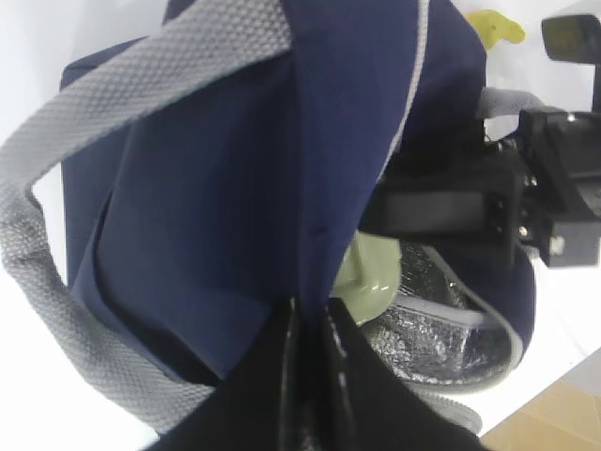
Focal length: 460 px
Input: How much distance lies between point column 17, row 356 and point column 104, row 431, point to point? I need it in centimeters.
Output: ~6.5 centimeters.
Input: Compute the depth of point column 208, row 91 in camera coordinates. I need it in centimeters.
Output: ~11.8 centimeters.
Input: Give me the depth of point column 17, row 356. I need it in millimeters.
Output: ~249 millimeters.
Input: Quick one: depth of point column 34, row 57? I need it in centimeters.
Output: ~25.6 centimeters.
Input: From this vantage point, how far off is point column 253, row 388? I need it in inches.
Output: ~3.0 inches.
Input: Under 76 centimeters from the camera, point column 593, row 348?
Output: Yes.
